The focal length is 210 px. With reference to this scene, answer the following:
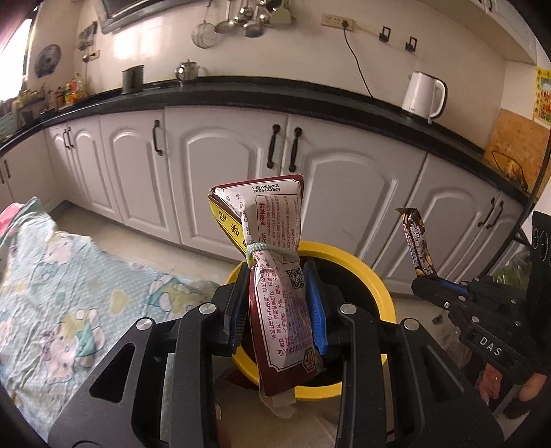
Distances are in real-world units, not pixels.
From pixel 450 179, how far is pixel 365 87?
63.5cm

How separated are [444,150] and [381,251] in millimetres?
405

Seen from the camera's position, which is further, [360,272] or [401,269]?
[401,269]

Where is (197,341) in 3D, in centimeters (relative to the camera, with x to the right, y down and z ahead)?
(-2.6, 4.0, 5.8)

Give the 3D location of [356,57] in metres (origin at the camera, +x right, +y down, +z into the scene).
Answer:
(0.385, -0.773, 0.738)

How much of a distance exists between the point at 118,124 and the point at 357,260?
0.902m

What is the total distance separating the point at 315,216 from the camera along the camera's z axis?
0.655 m

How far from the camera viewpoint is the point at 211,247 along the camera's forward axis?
2.784ft

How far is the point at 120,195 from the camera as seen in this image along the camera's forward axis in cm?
80.9

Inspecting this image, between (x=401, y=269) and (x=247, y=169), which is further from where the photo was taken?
(x=401, y=269)

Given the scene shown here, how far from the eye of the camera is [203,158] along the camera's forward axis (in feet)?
2.022

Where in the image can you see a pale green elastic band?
(263, 246)

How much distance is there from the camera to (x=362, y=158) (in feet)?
1.690

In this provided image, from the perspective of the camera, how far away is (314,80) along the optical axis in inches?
34.19

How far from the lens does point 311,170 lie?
570 millimetres

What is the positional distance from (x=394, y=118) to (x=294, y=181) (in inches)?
20.73

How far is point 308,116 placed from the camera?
1.591 ft
